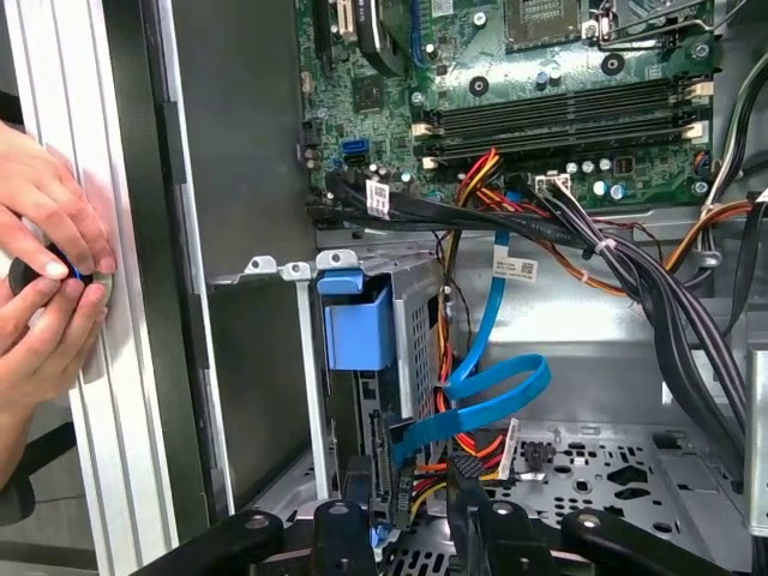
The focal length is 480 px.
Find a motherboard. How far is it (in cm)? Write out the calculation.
Location: (591, 90)
Endpoints: (304, 105), (711, 105)
Size in pixels = 711 − 304 = 407 px
Actual size ≈ 23.9 cm
Distance from the camera = focal length × actual size / size in pixels = 480 × 23.9 / 407 = 28.2 cm
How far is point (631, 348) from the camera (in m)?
0.300
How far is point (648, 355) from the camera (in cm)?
29.8
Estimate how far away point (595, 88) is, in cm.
26.8
